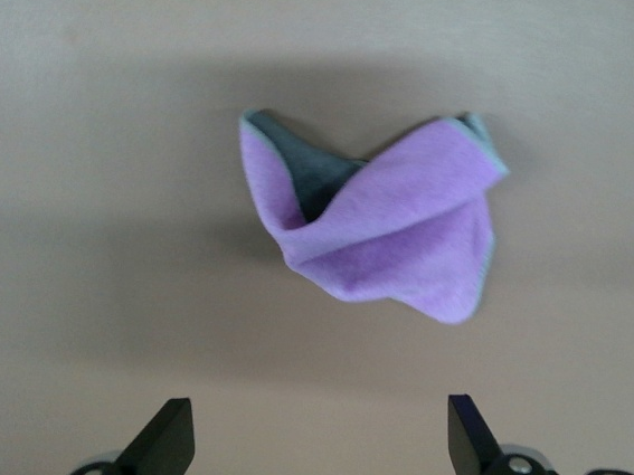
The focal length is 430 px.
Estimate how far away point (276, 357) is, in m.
0.36
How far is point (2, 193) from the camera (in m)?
0.33
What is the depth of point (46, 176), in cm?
31.6
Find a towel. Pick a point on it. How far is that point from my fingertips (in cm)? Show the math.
Where the fingertips would meet: at (322, 401), depth ≈ 16.4 cm
Towel: at (395, 225), depth ≈ 25.0 cm
Forward = object depth - fingertip depth = 25.0 - 16.4 = 8.6 cm
Right of the fingertips ≈ 3.6 cm
Down from the fingertips ≈ -7.1 cm
Distance = √(forward² + right² + down²) = √(8.6² + 3.6² + (-7.1)²) = 11.7 cm
